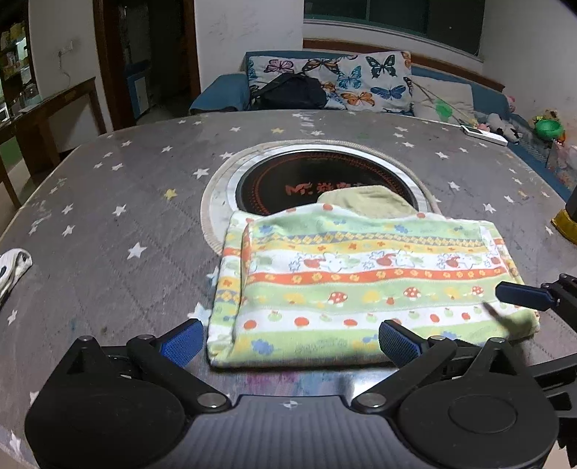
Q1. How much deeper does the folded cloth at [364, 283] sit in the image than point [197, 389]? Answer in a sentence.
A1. Subtracting the depth of point [197, 389] from that of the folded cloth at [364, 283] gives 15.0 centimeters.

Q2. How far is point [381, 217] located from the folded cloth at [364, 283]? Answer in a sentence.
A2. As the crow flies, point [381, 217] to the folded cloth at [364, 283] is 10.4 centimeters.

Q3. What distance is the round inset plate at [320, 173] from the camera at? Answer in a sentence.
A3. The range from the camera to the round inset plate at [320, 173] is 39.0 centimeters.

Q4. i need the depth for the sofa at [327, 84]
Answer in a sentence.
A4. In camera coordinates, the sofa at [327, 84] has a depth of 164.1 centimeters.

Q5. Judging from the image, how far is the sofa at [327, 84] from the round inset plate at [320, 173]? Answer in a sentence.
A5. A string stretched from the sofa at [327, 84] to the round inset plate at [320, 173] would measure 157.2 centimeters.

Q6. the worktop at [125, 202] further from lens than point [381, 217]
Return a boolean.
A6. true

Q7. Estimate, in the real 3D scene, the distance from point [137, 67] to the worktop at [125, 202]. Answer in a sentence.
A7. In the real scene, point [137, 67] and the worktop at [125, 202] are separated by 320.4 centimeters, point to point.

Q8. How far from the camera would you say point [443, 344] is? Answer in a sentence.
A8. Seen from the camera, point [443, 344] lies at a depth of 8.3 centimeters.

